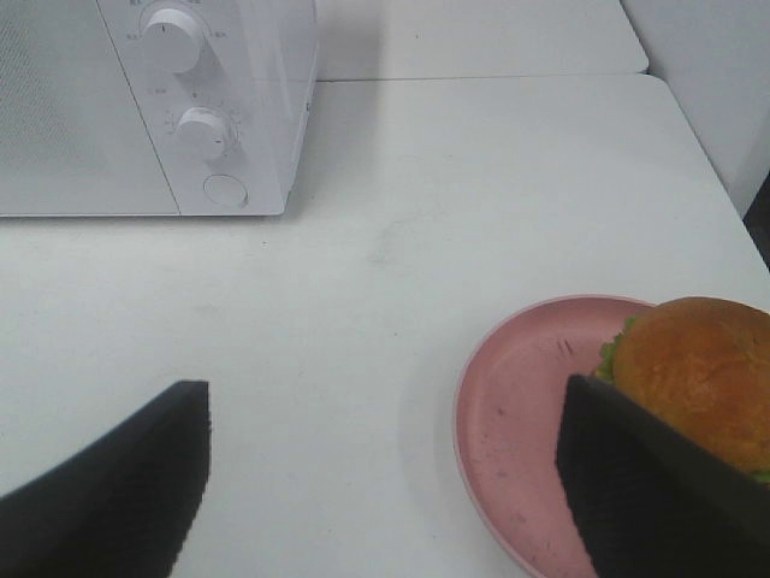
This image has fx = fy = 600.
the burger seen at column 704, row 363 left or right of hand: right
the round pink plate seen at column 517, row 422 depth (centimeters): 39.7
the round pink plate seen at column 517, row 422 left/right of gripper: right
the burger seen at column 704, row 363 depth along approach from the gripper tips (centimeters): 16.8
